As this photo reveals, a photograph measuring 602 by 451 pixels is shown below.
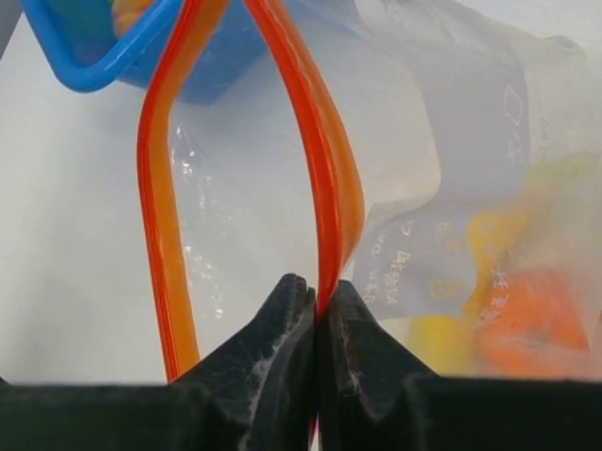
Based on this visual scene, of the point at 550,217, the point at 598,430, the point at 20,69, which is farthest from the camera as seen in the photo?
the point at 20,69

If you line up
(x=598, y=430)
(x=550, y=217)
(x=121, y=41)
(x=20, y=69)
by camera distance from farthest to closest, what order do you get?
(x=20, y=69)
(x=121, y=41)
(x=550, y=217)
(x=598, y=430)

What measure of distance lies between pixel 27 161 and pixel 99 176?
110 millimetres

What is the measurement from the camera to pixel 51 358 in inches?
20.74

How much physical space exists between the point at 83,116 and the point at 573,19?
1.461 ft

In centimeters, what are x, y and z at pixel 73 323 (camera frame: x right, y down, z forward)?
(-20.2, 8.8, 52.2)

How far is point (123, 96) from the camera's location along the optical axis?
1.808 ft

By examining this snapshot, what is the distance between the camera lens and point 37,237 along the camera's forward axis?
56.8 cm

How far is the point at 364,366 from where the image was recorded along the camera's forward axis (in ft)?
0.290

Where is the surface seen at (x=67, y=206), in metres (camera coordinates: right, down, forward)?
(-0.223, -0.018, 0.558)

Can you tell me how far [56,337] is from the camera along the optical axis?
0.529 m

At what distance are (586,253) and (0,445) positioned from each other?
342mm

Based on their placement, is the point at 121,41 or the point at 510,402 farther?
the point at 121,41

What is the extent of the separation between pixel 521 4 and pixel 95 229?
0.402 metres

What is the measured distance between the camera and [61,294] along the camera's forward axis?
53.7cm

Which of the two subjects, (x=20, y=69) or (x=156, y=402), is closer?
(x=156, y=402)

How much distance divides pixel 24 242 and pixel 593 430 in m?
0.615

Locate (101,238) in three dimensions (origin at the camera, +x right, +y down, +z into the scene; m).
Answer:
(-0.179, 0.012, 0.527)

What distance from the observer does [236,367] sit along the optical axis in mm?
89

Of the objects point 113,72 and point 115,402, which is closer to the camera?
point 115,402

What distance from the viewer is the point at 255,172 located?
1.522ft

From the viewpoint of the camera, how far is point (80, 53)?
417mm

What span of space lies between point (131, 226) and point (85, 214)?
6.0 cm
